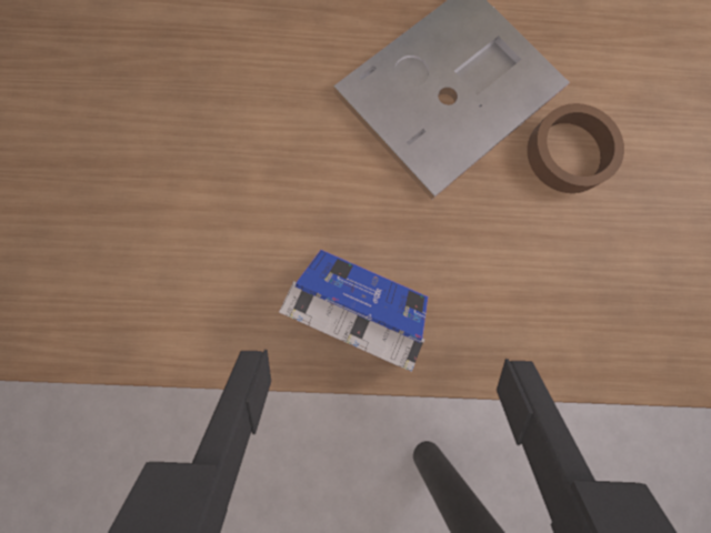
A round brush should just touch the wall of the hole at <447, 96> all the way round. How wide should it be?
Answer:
2.3 cm.
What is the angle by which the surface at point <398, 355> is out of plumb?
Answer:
90°.
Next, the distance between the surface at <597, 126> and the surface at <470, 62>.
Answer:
16.2 cm.
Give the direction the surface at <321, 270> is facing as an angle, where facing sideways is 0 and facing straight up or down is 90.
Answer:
41°.
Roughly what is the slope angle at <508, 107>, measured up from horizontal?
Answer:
0°.
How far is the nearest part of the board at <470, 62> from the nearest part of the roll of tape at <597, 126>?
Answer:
1.2 cm.
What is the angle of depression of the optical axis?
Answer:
81°.
